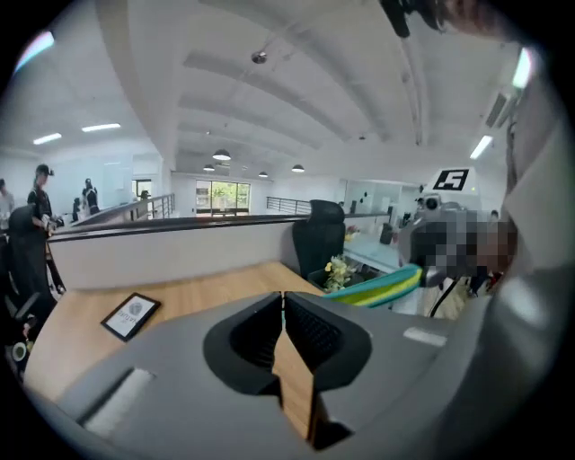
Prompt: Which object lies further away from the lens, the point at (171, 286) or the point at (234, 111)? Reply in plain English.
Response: Of the point at (171, 286) and the point at (234, 111), the one with the larger depth is the point at (234, 111).

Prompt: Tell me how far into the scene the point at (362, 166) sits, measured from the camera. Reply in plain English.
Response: The point at (362, 166) has a depth from the camera of 4183 mm.

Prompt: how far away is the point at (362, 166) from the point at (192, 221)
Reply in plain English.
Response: The distance separating the point at (192, 221) and the point at (362, 166) is roughly 5286 mm.

